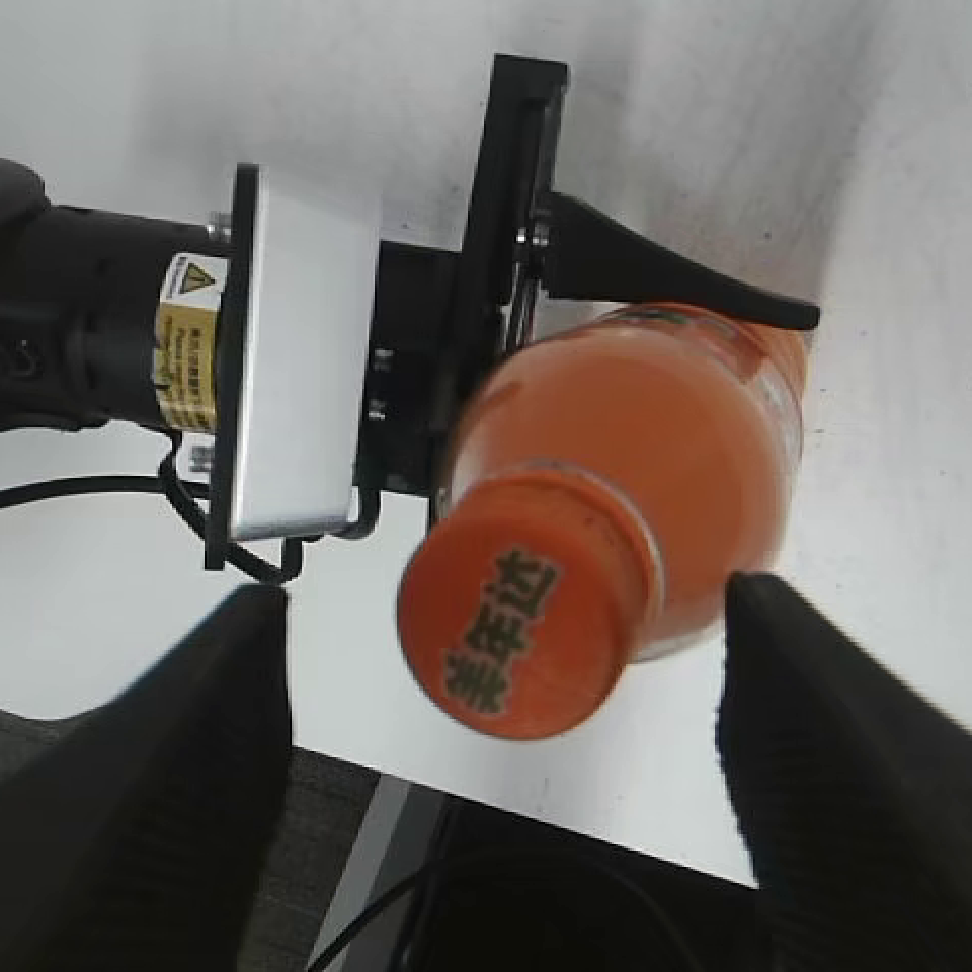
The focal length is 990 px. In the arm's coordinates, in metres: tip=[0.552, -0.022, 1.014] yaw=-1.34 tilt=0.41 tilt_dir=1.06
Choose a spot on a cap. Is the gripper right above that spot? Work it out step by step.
Cap: at (517, 630)
Spot straight below the gripper: (507, 657)
Offset right in the picture: about 0.002 m
Offset up in the picture: about 0.005 m
Picture right, in the arm's axes = (cos(yaw), sin(yaw)) = (cos(-1.34), sin(-1.34)) = (0.229, -0.973)
Picture up, in the arm's axes = (-sin(yaw), cos(yaw)) = (0.973, 0.229)
Move = offset right * picture right + offset up * picture up = 0.002 * (0.229, -0.973) + 0.005 * (0.973, 0.229) = (0.005, -0.001) m
Target = tip + move = (0.552, -0.022) + (0.005, -0.001) = (0.557, -0.023) m
Distance to move = sqrt(0.005^2 + (-0.001)^2) = 0.005 m
Lined up (within 0.02 m)? 0.005 < 0.02, so yes
